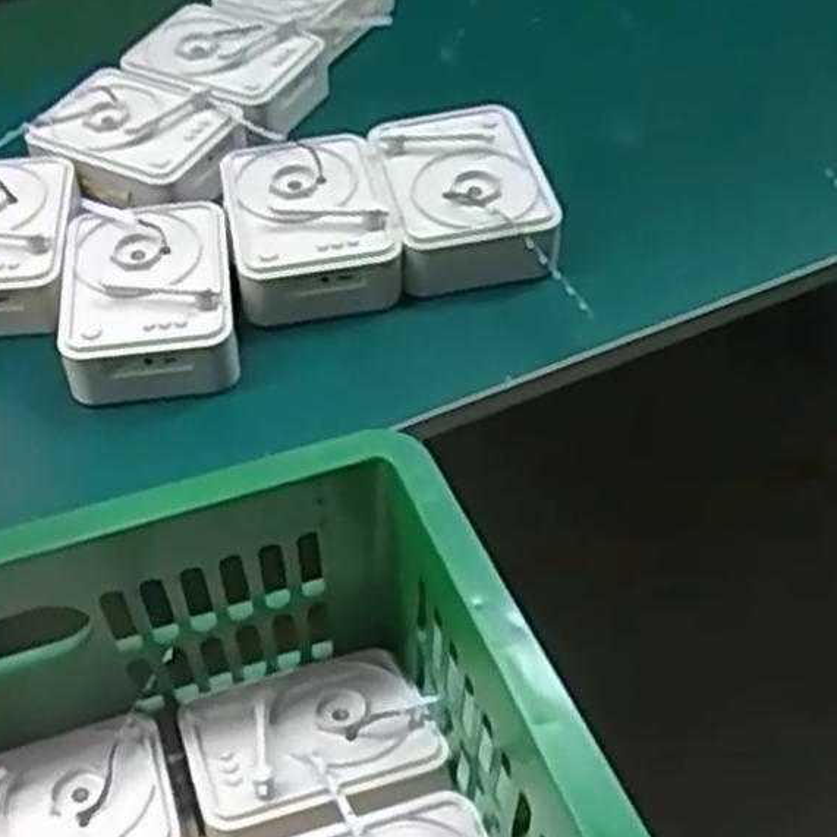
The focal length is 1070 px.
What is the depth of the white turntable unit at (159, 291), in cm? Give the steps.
Edges: (149, 206), (147, 400)
True size ≈ 11.5 cm
Size in pixels = √((149 - 147)² + (400 - 206)²) = 194 px
Depth = focal length × true size / size in pixels = 1070 × 11.5 / 194 = 63.4 cm
